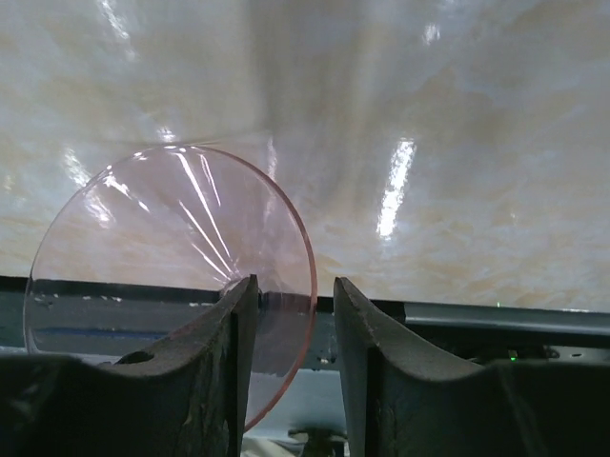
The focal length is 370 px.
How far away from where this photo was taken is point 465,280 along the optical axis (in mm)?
217

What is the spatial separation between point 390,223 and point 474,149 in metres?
0.053

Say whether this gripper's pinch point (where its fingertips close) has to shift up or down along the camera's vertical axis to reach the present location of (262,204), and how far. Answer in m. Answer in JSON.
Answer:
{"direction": "up", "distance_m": 0.033}

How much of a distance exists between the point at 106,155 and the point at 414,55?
4.99 inches

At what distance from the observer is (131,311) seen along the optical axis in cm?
28.3

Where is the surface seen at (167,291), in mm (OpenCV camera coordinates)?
(-95, 41, 256)

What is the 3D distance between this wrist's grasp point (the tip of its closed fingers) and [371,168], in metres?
0.055

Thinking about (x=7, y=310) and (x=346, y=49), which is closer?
(x=346, y=49)

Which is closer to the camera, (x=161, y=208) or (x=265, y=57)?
(x=265, y=57)

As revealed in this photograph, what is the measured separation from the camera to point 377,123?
134mm

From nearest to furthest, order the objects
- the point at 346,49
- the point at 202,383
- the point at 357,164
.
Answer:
1. the point at 202,383
2. the point at 346,49
3. the point at 357,164

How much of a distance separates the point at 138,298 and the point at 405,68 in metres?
0.235

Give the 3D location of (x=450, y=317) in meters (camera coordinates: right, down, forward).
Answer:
(0.099, 0.059, 0.254)

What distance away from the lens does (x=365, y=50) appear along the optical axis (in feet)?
0.371

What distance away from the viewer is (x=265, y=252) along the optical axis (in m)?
0.209

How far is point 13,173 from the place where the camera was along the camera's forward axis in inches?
6.67

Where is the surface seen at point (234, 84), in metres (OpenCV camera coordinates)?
(-0.024, -0.050, 0.125)

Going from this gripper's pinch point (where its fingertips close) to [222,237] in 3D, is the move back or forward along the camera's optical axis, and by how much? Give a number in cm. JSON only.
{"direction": "forward", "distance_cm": 5.1}

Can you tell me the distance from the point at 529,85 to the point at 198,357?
0.411 feet

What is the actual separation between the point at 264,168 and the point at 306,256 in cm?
6.8

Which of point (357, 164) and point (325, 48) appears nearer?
point (325, 48)

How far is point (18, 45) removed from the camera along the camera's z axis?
11.9 centimetres

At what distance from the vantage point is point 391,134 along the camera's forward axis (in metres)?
0.138

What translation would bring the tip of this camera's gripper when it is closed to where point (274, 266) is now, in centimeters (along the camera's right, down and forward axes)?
(-1.4, 0.0, 6.9)

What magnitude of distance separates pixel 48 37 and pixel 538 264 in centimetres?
23.5

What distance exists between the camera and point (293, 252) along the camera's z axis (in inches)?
8.14

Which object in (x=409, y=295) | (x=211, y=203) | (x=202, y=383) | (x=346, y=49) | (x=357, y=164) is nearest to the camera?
(x=202, y=383)
